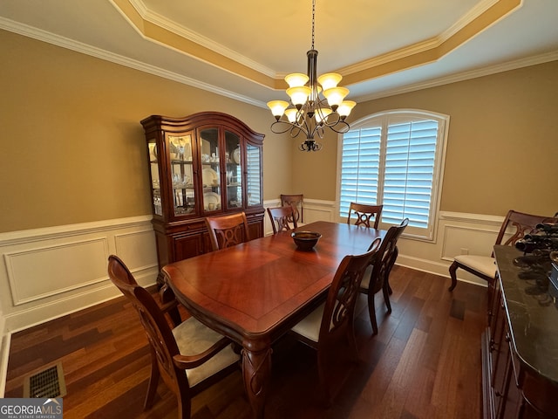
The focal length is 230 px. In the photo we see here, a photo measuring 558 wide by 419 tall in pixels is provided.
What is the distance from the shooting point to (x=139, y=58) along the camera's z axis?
234 centimetres

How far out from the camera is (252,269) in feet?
4.92

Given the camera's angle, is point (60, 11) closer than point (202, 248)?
Yes

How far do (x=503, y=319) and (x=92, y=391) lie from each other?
2419 millimetres

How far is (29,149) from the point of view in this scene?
6.32 feet

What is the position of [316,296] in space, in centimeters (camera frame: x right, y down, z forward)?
(20, 46, 120)

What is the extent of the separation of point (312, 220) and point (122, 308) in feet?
10.2

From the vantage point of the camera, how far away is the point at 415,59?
2520 mm

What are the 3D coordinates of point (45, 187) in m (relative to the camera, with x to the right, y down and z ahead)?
(-2.07, -0.20, 2.03)

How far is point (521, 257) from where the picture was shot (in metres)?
1.46

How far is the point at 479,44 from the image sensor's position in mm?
2072

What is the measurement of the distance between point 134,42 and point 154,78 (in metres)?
0.52

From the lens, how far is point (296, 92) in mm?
1670

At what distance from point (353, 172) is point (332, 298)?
113 inches

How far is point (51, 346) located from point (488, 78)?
492cm

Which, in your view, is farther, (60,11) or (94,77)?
(94,77)

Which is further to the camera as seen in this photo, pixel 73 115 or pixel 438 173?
pixel 438 173

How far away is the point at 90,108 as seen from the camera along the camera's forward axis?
218cm

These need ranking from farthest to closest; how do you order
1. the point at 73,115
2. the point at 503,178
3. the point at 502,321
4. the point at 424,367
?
the point at 503,178
the point at 73,115
the point at 424,367
the point at 502,321

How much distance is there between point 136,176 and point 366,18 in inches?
109

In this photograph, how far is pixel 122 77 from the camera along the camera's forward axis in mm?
2350

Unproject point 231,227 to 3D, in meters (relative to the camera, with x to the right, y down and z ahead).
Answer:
(-0.45, 0.17, 2.14)

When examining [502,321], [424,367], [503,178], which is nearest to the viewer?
[502,321]
